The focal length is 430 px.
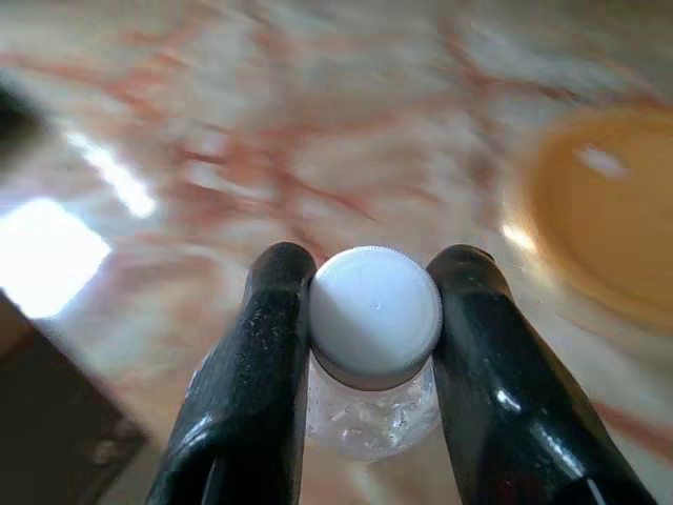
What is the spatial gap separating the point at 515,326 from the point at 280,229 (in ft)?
0.758

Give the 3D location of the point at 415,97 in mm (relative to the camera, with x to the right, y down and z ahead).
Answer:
(61, -122, 348)

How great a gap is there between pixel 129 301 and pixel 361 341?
0.783 ft

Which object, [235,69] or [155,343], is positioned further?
[235,69]

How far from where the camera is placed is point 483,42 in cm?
37.7

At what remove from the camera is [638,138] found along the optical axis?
0.226m

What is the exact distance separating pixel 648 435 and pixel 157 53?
1.628ft

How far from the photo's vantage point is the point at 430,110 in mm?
337

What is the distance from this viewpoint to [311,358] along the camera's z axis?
87 millimetres

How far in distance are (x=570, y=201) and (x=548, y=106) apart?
0.147m

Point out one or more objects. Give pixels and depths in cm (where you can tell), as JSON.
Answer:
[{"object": "small clear water bottle", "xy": [374, 357]}, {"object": "white cap", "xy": [374, 312], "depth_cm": 8.3}]

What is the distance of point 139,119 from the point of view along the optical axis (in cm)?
37.7

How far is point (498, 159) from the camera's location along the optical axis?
0.989 ft

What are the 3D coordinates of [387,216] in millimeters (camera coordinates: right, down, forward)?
(31, -21, 286)

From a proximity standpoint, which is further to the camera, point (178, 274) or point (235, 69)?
point (235, 69)

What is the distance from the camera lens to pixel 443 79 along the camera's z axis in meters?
0.356

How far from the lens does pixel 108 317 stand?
269mm
